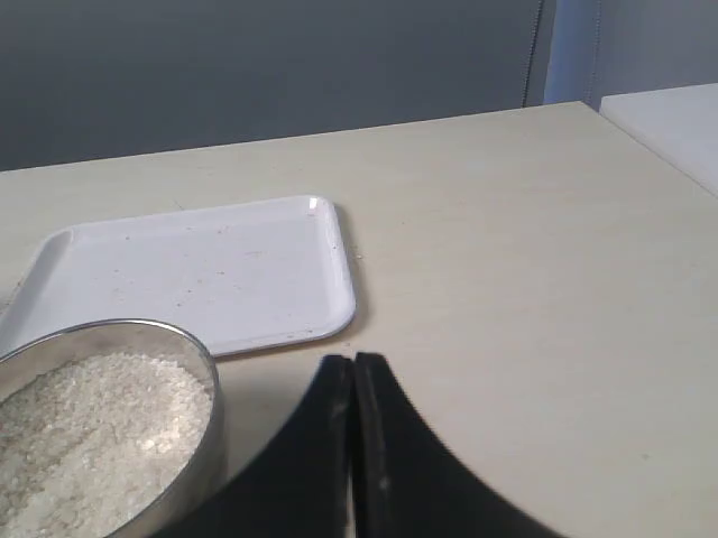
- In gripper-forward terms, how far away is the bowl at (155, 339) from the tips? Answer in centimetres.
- 18 cm
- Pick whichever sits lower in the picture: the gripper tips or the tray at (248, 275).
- The gripper tips
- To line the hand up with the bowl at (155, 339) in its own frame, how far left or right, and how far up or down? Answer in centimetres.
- Left by 11 cm, down by 9 cm
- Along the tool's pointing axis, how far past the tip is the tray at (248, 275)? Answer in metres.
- 0.31 m
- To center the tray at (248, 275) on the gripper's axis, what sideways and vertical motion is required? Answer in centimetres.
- Left by 8 cm, down by 11 cm
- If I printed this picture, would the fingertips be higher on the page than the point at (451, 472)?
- Yes
